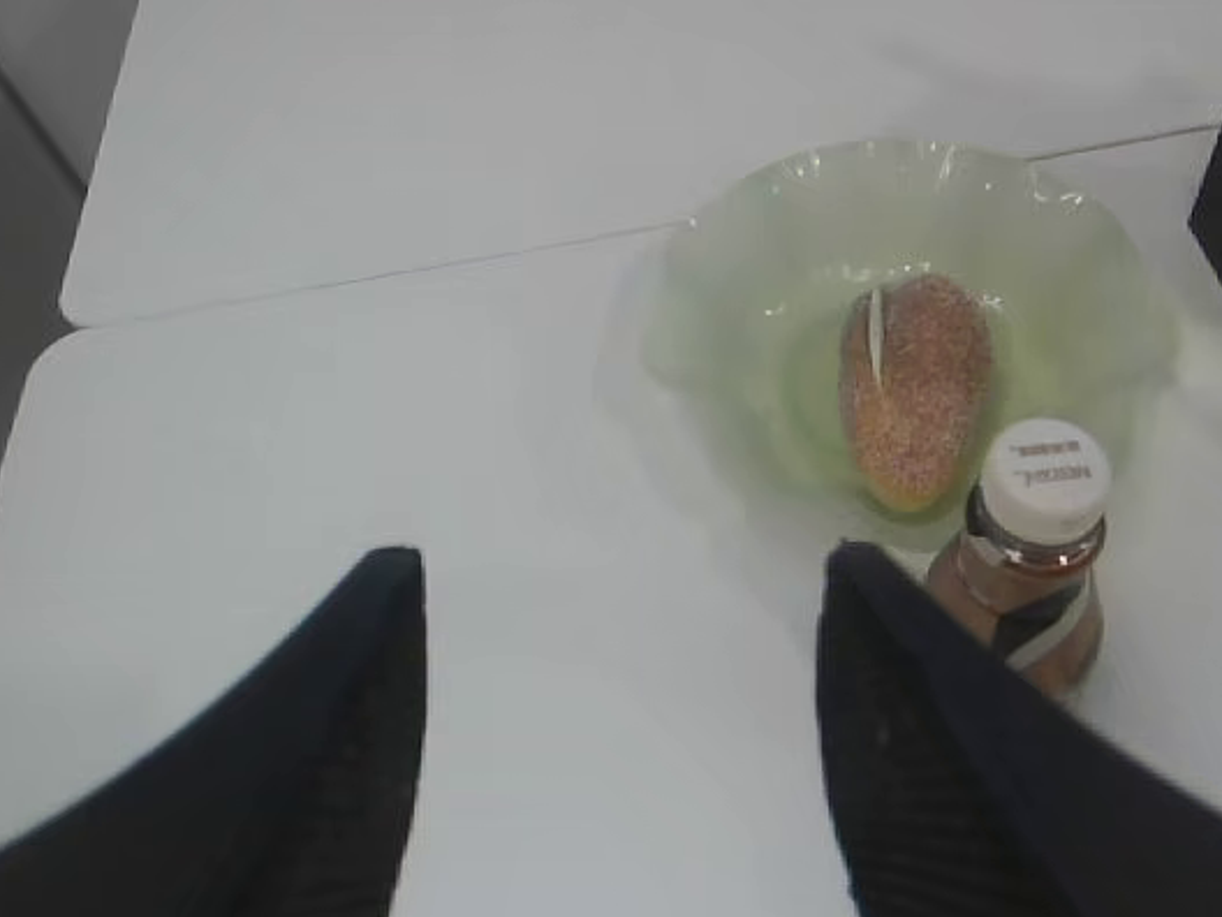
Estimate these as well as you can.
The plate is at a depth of 564mm.
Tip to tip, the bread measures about 100mm.
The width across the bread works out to 57mm.
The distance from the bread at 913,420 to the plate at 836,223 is 141mm.
